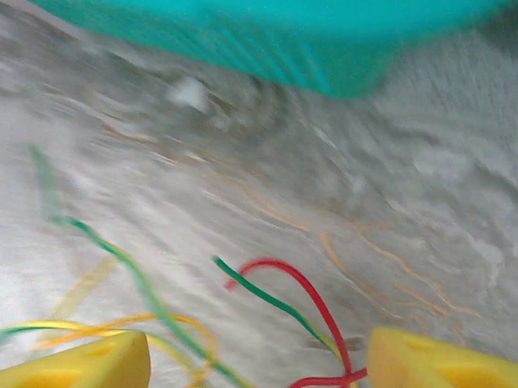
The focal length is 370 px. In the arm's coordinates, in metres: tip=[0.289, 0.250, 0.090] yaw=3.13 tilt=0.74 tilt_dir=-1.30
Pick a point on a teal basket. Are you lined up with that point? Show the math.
Teal basket: at (326, 38)
Where the gripper would land, going straight down: (300, 330)
Error right in the picture ≈ 0.024 m
Error up in the picture ≈ 0.064 m
Picture right, in the arm's axes = (cos(yaw), sin(yaw)) = (cos(3.13), sin(3.13)) = (-1.000, 0.012)
Picture up, in the arm's axes = (-sin(yaw), cos(yaw)) = (-0.012, -1.000)
Move = error right · picture right + error up · picture up = 0.024 · (-1.000, 0.012) + 0.064 · (-0.012, -1.000) = (-0.025, -0.064) m
Goal = tip + move = (0.289, 0.250) + (-0.025, -0.064) = (0.264, 0.186) m
Length of the move = √((-0.025)² + (-0.064)²) = 0.069 m
Lined up (within 0.02 m)? 0.069 ≥ 0.02, so no
